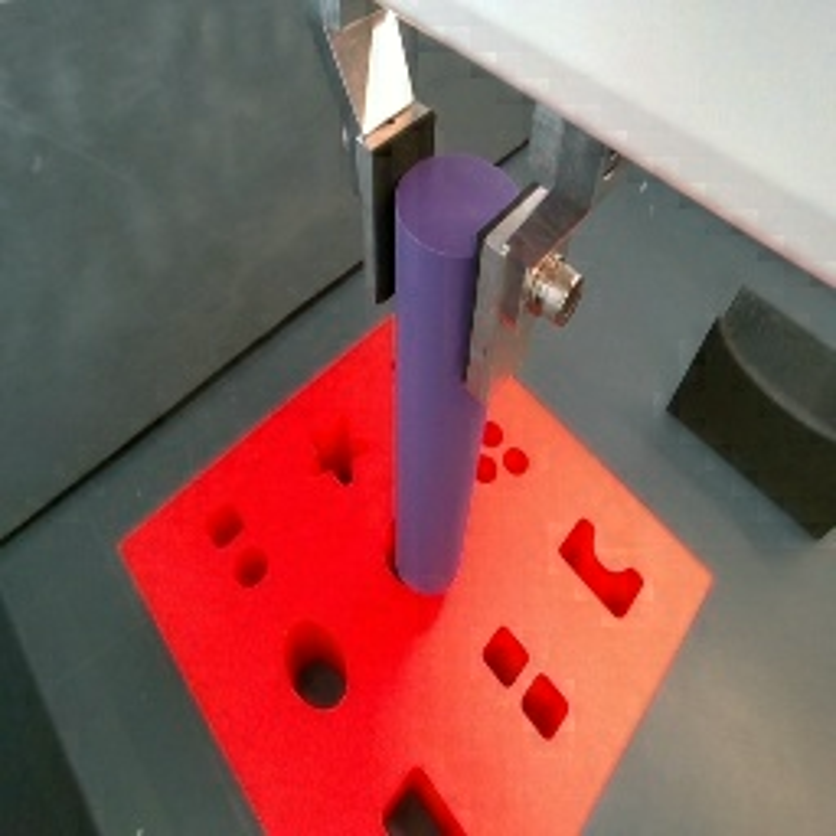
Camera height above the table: 0.302 m
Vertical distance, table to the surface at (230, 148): 0.082 m
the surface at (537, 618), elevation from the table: 0.051 m
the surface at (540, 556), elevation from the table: 0.051 m
